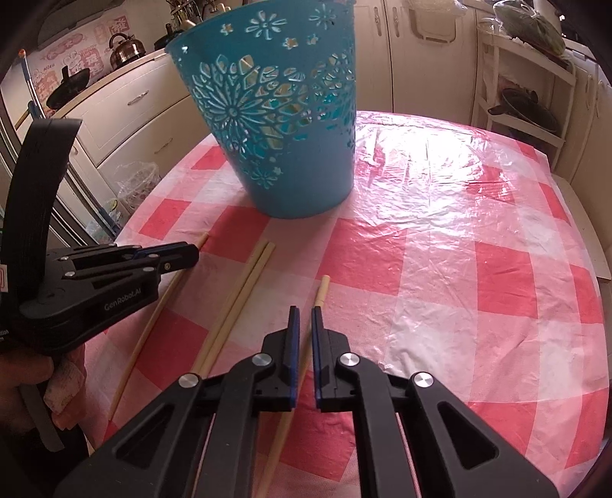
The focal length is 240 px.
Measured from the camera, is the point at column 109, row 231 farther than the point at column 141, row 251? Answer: yep
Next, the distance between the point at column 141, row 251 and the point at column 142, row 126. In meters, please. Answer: 1.22 m
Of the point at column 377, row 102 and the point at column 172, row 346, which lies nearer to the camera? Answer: the point at column 172, row 346
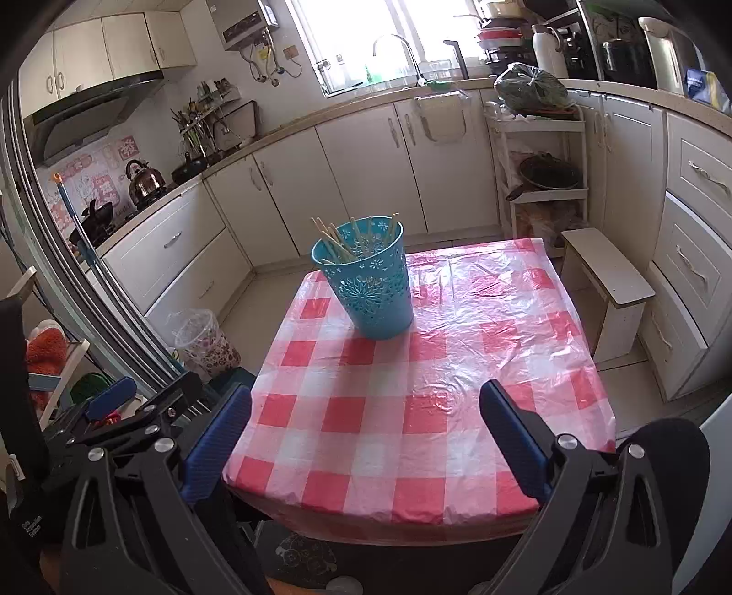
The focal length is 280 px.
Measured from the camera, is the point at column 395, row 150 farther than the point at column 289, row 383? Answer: yep
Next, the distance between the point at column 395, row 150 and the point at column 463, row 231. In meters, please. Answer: 0.52 m
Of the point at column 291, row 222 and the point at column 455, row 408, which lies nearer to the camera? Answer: the point at column 455, row 408
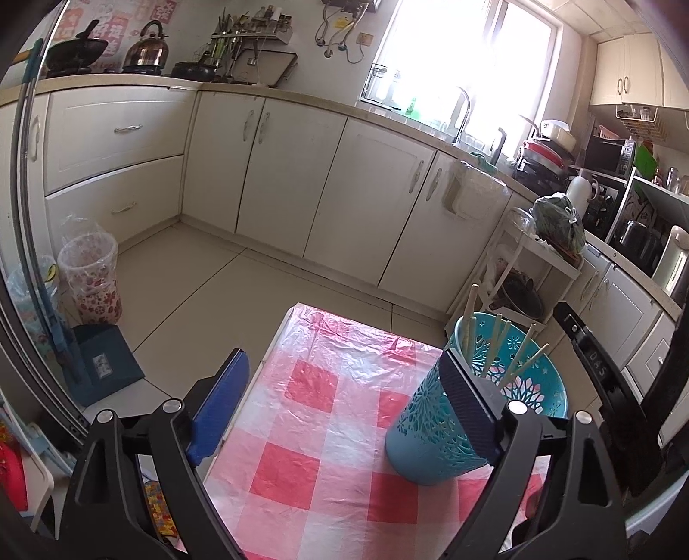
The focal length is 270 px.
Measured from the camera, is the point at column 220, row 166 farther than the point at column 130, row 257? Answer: yep
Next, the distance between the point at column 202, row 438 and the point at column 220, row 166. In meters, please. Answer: 1.28 m
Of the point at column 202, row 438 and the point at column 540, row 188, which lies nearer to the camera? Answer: the point at column 202, row 438
